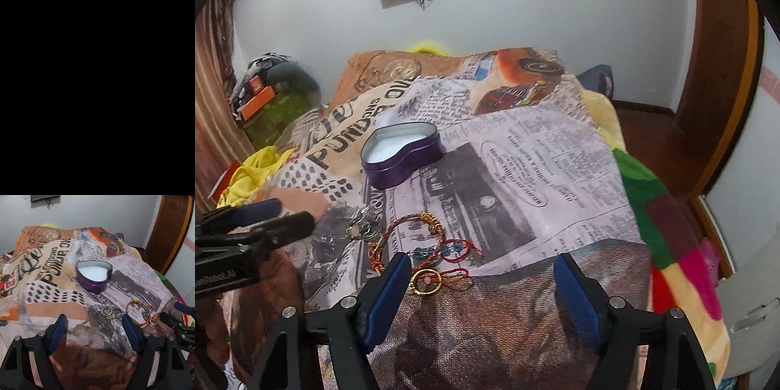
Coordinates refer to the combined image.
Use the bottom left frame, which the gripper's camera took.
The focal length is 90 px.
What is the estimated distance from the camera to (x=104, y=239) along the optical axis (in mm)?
574

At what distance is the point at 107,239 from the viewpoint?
57.3 centimetres

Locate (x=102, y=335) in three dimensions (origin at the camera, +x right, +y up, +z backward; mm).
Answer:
(7, -65, -129)

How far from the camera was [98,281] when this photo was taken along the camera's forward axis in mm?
200

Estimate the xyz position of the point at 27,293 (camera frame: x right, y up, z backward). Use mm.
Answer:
(-132, -2, -139)

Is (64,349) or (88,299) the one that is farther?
(88,299)

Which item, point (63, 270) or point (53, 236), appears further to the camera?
point (53, 236)

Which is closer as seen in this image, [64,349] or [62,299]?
[64,349]

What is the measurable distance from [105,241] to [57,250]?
37.8 cm

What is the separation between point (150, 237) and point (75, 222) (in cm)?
162.7

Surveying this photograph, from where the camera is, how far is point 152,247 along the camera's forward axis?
5.310 feet

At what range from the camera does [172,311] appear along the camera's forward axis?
195mm

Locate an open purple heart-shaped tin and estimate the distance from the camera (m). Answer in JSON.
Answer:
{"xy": [94, 275], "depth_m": 0.217}

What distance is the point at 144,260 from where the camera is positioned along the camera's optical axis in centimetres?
165.8

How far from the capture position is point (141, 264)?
1.117 feet

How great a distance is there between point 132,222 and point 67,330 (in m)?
1.947

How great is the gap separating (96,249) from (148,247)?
6.684 ft

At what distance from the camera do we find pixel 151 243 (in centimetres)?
159.8
